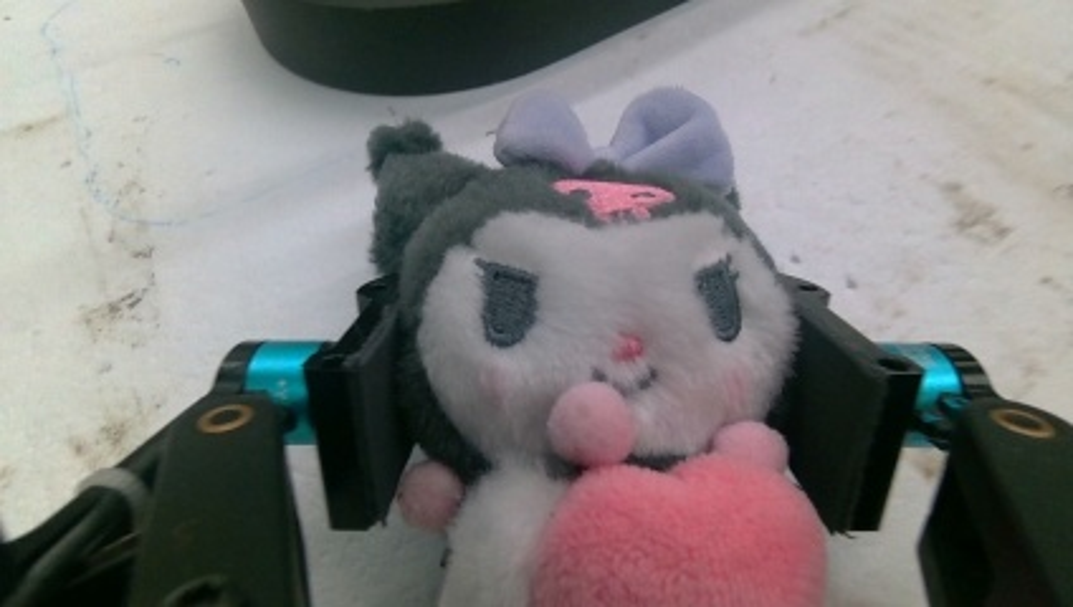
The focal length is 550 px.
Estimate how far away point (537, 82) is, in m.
0.19
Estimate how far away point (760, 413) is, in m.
0.08
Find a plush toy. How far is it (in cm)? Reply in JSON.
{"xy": [601, 324], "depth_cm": 7.3}
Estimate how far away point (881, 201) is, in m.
0.15
